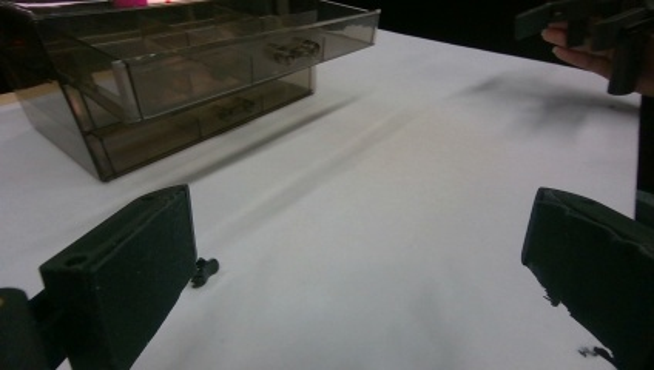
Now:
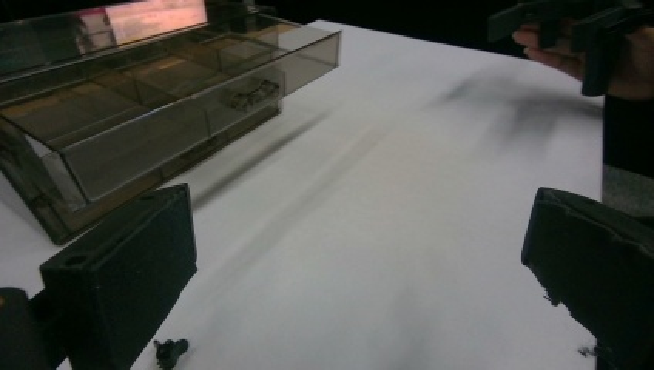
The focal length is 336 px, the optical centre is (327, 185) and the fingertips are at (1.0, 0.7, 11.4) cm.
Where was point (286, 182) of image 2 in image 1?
[316, 148]
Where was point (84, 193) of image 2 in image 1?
[140, 108]
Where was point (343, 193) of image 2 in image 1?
[371, 161]
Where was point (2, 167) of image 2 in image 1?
[67, 97]
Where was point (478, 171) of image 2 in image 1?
[504, 153]
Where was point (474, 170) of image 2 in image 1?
[499, 151]
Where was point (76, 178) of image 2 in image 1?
[135, 90]
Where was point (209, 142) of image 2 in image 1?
[246, 107]
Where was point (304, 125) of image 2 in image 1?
[336, 105]
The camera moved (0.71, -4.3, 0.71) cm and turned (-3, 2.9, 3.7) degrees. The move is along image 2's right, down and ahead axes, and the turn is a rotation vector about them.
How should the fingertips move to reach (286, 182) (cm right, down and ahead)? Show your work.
Match in image 1: (316, 148)
Lens distortion: small
With the camera's turn undone = (316, 148) rotated by (3, -2.9, -3.7) degrees = (296, 131)
Disparity in y = 131 - 182 = -51 px
Pixels from centre = 131 - 185 = -54 px
Depth = (focal length * move down - pixels from centre * move ahead) / disparity = (336 * (-4.3) - (-54) * 0.71) / (-51) = (-1444.8 - (-38.34)) / (-51) = -1406.46 / (-51) = 27.6 cm
Right of the camera = (x - centre x) * depth / focal length = (286 - 327) * 27.6 / 336 = -3.4 cm
Down from the camera = (y - centre y) * depth / focal length = (182 - 185) * 27.6 / 336 = -0.2 cm
Offset = (right, down, depth) - fingertips = (-3.4, -0.2, 27.6) - (1.0, 0.7, 11.4) = (-4.4, -0.9, 16.2) cm
Between the fingers? no
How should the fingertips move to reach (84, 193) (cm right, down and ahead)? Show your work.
Match in image 1: (140, 108)
Lens distortion: small
With the camera's turn undone = (140, 108) rotated by (3, -2.9, -3.7) degrees = (109, 100)
Disparity in y = 100 - 193 = -93 px
Pixels from centre = 100 - 185 = -85 px
Depth = (focal length * move down - pixels from centre * move ahead) / disparity = (336 * (-4.3) - (-85) * 0.71) / (-93) = (-1444.8 - (-60.35)) / (-93) = -1384.45 / (-93) = 14.9 cm
Right of the camera = (x - centre x) * depth / focal length = (84 - 327) * 14.9 / 336 = -10.8 cm
Down from the camera = (y - centre y) * depth / focal length = (193 - 185) * 14.9 / 336 = 0.4 cm
Offset = (right, down, depth) - fingertips = (-10.8, 0.4, 14.9) - (1.0, 0.7, 11.4) = (-11.8, -0.3, 3.5) cm
Between the fingers? no
